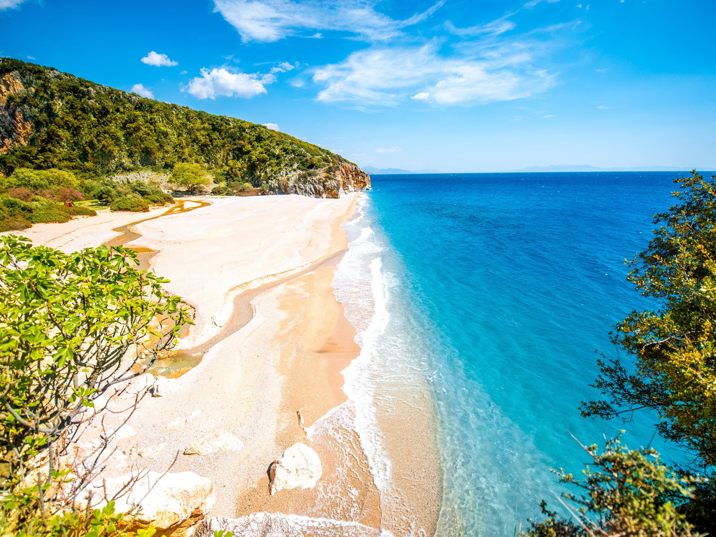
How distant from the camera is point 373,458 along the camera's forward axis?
326 inches

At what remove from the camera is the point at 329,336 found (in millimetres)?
13894

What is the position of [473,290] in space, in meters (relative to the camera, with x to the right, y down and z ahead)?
(7.63, 1.43, 19.25)

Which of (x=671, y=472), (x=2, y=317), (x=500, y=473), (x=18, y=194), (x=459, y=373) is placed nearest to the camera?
(x=671, y=472)

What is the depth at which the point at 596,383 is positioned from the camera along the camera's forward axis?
8769mm

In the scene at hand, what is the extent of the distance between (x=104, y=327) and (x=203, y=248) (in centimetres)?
2062

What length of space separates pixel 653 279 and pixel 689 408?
9.87 ft

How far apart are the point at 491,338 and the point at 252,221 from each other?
28.4 meters

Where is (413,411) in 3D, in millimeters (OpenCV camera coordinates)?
(1901, 4892, 10044)

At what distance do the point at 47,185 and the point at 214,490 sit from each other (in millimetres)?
50394

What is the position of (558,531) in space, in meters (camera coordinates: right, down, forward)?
(2.66, 3.49, 3.84)

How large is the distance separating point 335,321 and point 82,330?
433 inches

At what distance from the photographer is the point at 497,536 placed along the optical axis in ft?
22.3

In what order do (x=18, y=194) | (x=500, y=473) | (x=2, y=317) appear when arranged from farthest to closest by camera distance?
(x=18, y=194)
(x=500, y=473)
(x=2, y=317)

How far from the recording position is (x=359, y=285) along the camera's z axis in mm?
19893

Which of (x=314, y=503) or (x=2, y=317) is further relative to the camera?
(x=314, y=503)

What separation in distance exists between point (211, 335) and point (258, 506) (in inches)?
312

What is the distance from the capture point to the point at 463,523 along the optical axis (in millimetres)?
6965

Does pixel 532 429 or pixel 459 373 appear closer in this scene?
pixel 532 429

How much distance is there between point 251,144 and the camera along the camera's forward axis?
72.4 metres

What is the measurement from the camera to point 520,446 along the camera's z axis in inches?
351

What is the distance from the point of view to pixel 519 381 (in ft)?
37.5
